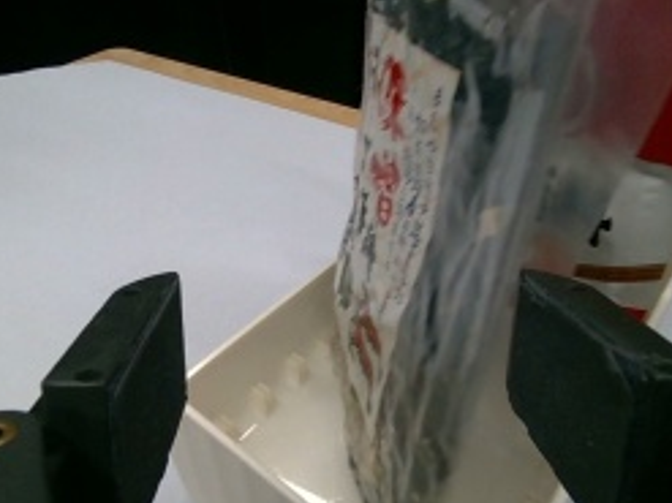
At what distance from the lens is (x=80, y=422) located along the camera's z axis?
2.55 inches

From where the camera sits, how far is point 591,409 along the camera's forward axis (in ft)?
0.25

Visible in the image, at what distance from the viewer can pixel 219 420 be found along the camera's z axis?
0.849ft

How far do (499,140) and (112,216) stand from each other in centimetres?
36.3

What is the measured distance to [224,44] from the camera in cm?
172.1

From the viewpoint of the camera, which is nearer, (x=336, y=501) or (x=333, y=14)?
(x=336, y=501)

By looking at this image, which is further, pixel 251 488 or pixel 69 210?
pixel 69 210

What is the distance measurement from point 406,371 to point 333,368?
5.88 inches

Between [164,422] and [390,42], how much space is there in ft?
0.42

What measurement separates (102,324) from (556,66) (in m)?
0.09

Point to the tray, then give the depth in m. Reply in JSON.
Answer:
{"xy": [267, 395], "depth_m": 0.279}

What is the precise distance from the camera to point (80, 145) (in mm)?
516

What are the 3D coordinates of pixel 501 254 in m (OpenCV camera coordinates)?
(0.035, 0.001, 0.129)

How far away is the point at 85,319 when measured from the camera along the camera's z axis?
1.119ft

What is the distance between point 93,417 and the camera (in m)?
0.07

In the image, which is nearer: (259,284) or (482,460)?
(482,460)

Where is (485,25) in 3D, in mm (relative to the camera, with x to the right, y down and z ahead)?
(31, -46, 125)

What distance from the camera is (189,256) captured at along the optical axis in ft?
1.28

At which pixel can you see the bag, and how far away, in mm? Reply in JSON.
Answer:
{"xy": [444, 218], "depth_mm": 144}
